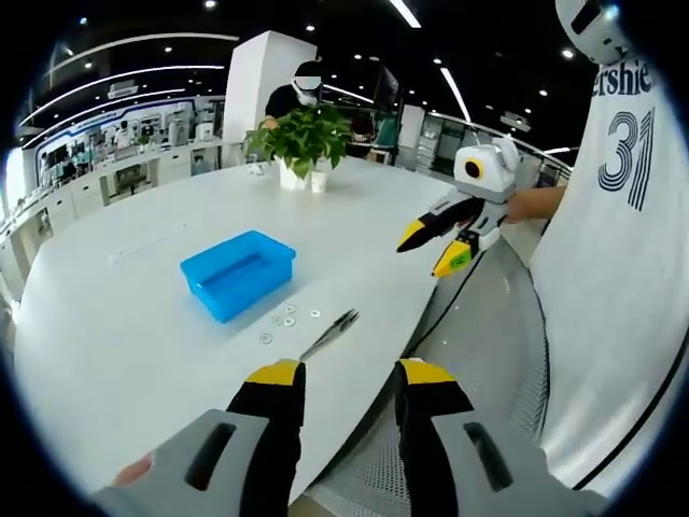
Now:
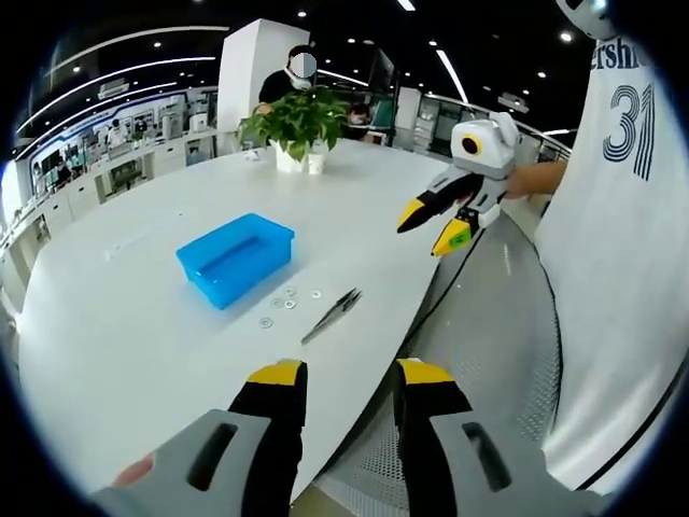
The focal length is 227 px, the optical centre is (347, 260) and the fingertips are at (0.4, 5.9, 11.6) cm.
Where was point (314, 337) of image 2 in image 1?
[312, 355]
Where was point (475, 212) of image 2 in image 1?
[475, 235]
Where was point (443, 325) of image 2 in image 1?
[439, 346]
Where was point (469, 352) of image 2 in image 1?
[464, 372]
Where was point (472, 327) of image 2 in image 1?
[468, 348]
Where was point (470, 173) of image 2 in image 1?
[472, 197]
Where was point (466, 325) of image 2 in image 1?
[463, 346]
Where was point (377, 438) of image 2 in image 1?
[372, 450]
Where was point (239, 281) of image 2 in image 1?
[241, 296]
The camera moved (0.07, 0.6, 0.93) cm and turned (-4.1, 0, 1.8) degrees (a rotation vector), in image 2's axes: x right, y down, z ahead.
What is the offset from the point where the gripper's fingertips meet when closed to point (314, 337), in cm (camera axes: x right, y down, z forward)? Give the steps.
Match in image 1: (312, 355)
Lens distortion: small
Without the rotation = (312, 355) rotated by (4.1, 0, -1.8) degrees = (316, 337)
Shift in x = 316 - 314 = 2 px, too small to triangulate
Depth ≈ 26.5 cm
Right of the camera ≈ -4.0 cm
Down from the camera ≈ 9.5 cm
Offset = (right, down, depth) - fingertips = (-4.0, 9.5, 26.5) - (0.4, 5.9, 11.6) = (-4.4, 3.6, 14.9) cm
Between the fingers? no
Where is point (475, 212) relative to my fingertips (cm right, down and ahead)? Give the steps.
Match in image 1: (475, 235)
Lens distortion: too large to triangulate
Depth ≈ 21.8 cm
Right of the camera ≈ 14.1 cm
Down from the camera ≈ -5.2 cm
Offset = (right, down, depth) - fingertips = (14.1, -5.2, 21.8) - (0.4, 5.9, 11.6) = (13.7, -11.1, 10.2) cm
Between the fingers? no
